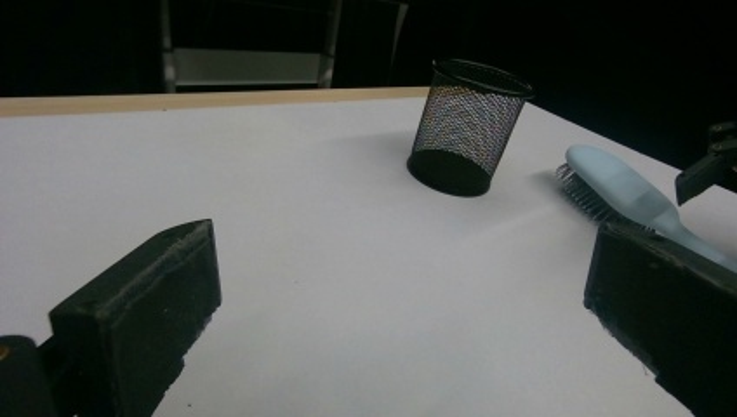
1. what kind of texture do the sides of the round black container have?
its sides are a fine see-through mesh with a solid dark band at the bottom.
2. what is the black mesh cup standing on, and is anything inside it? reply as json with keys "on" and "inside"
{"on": "white tabletop", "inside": "nothing visible"}
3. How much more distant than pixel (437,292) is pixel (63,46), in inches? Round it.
33 inches
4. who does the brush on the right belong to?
can't tell from the photo
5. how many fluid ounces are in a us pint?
16 fluid ounces
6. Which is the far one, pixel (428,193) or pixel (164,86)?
pixel (164,86)
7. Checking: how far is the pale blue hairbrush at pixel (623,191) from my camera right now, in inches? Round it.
13 inches
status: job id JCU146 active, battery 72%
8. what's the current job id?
JCU146
